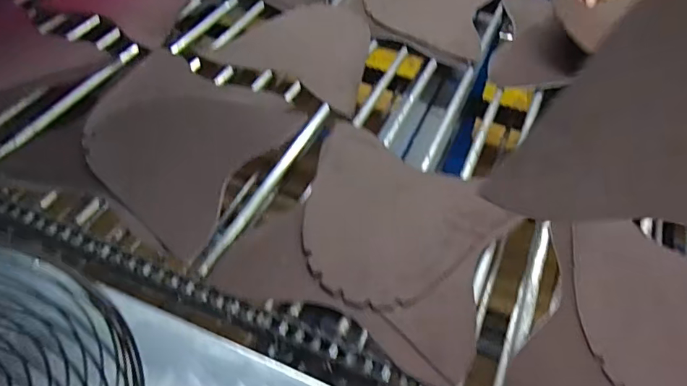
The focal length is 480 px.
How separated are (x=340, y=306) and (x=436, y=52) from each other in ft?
1.60

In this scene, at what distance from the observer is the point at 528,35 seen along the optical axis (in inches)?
32.54

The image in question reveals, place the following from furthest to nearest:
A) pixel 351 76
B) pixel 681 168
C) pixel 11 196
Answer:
1. pixel 351 76
2. pixel 11 196
3. pixel 681 168

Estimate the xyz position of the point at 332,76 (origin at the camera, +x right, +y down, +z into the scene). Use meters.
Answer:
(-0.017, -0.186, 0.776)

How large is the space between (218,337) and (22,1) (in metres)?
0.77

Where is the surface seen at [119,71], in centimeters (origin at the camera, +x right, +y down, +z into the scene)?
(-34.3, -18.6, 76.3)

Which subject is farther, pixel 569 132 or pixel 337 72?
pixel 337 72

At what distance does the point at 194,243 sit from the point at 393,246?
227mm

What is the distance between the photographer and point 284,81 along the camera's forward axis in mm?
766

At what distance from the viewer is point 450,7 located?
0.88 metres

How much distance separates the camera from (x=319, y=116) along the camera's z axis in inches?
27.99

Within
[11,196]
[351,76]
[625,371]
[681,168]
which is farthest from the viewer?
[351,76]

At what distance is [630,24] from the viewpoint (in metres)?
0.34

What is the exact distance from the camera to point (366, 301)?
50.9cm

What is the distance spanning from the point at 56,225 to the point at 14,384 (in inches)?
13.52

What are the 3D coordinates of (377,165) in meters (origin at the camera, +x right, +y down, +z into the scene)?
(0.043, -0.034, 0.599)

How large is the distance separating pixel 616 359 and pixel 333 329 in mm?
287

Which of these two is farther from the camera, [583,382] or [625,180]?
[583,382]

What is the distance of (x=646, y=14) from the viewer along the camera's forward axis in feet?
1.10

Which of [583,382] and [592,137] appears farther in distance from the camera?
[583,382]

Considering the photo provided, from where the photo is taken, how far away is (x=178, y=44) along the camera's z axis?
0.82m

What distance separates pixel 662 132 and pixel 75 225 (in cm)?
60.4

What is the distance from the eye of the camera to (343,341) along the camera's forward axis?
490mm
